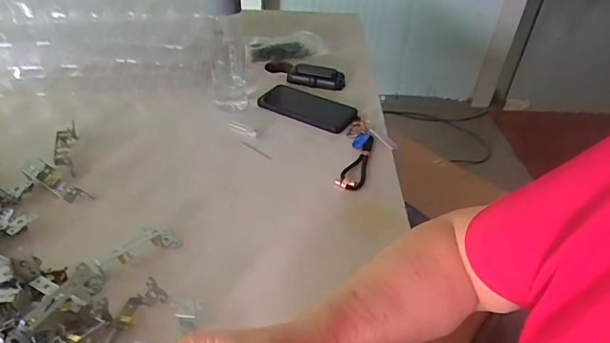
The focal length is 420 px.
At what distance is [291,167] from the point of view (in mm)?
622

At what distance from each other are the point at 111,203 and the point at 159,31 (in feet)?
1.128

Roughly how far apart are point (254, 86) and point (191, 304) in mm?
501

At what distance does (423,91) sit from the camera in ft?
8.343

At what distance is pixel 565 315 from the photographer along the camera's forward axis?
9.89 inches

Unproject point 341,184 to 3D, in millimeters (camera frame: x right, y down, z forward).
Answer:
(51, 18, 581)

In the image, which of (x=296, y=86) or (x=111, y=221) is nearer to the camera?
(x=111, y=221)

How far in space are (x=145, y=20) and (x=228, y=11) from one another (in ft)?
0.502

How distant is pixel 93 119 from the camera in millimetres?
708

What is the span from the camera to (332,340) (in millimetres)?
323

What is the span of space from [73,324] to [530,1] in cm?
207.6

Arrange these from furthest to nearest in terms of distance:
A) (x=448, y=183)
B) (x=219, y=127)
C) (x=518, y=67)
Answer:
(x=518, y=67) > (x=448, y=183) > (x=219, y=127)

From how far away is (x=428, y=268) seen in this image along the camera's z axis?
0.390 metres

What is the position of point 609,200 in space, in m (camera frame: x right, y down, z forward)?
(0.178, 0.017, 0.243)

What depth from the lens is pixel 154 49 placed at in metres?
0.709

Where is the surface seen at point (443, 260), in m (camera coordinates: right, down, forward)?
(0.132, 0.085, 0.397)

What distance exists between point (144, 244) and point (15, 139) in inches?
12.64

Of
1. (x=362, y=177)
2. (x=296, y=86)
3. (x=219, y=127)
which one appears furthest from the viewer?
(x=296, y=86)

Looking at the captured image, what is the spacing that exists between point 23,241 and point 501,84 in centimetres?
213.5

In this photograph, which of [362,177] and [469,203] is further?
[469,203]

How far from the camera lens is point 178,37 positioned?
2.379 ft

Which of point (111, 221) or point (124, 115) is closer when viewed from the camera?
point (111, 221)

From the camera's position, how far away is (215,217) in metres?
0.535
